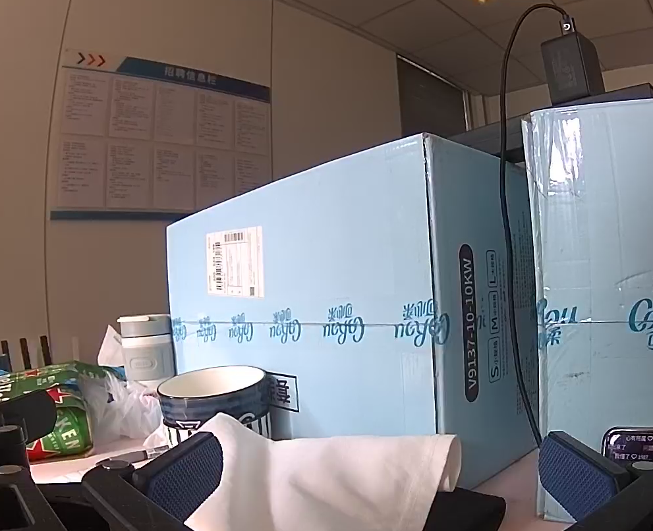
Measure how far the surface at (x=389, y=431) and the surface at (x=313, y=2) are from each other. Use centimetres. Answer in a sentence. It's about 289 cm.
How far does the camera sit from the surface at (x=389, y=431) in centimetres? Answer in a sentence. The camera is 36 cm from the surface at (x=389, y=431).
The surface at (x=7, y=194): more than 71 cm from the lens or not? yes
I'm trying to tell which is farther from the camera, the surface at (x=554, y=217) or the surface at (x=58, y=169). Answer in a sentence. The farther one is the surface at (x=58, y=169).
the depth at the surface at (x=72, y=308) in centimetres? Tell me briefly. Looks like 179 cm.
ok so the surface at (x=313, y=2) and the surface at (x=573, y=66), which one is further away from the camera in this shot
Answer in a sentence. The surface at (x=313, y=2) is farther.
